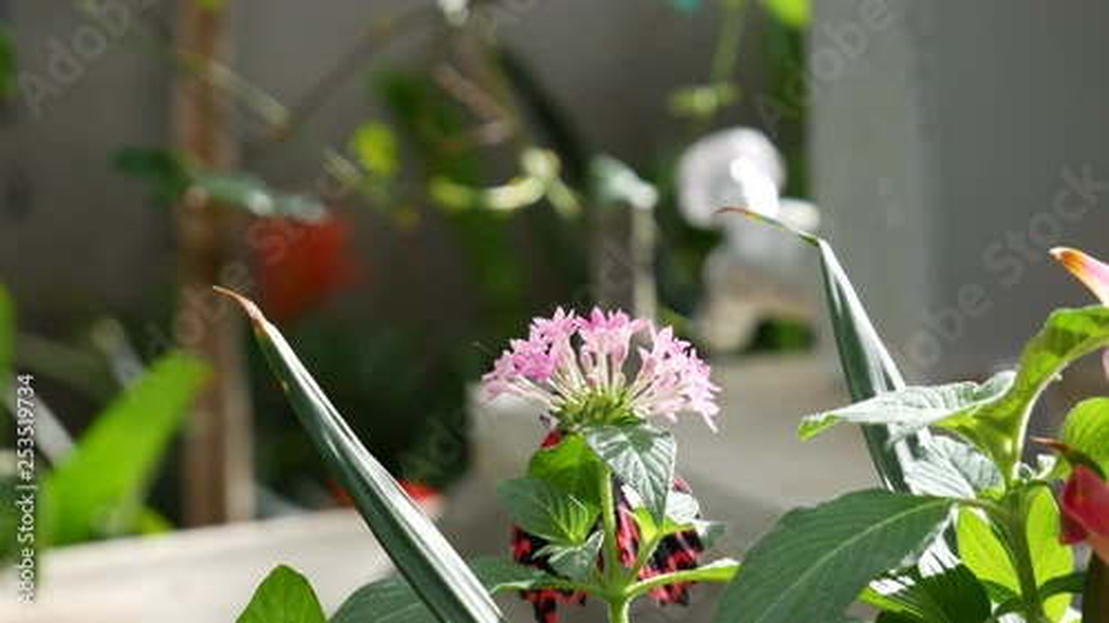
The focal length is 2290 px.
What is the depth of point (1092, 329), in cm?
63.5
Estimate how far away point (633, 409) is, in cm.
68.2
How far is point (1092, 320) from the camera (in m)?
0.63
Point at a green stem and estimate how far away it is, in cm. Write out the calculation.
Position in the image: (1016, 546)
Opposite edges: (1003, 504), (1039, 619)
Size in pixels = sqrt((1039 - 1003)^2 + (619 - 504)^2) = 121 px
Actual size ≈ 3.5 cm
Depth = focal length * actual size / size in pixels = 2290 * 3.5 / 121 = 66.2 cm
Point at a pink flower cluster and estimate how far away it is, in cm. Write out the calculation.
Position in the image: (604, 369)
Opposite edges: (500, 358), (719, 389)
Size in pixels = sqrt((719 - 500)^2 + (389 - 358)^2) = 221 px
Actual size ≈ 6.6 cm
Depth = focal length * actual size / size in pixels = 2290 * 6.6 / 221 = 68.4 cm
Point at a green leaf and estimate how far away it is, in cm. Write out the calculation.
Position in the image: (859, 358)
Opposite edges: (784, 222), (908, 491)
Size in pixels = sqrt((908 - 784)^2 + (491 - 222)^2) = 296 px
Actual size ≈ 9.1 cm
Depth = focal length * actual size / size in pixels = 2290 * 9.1 / 296 = 70.4 cm
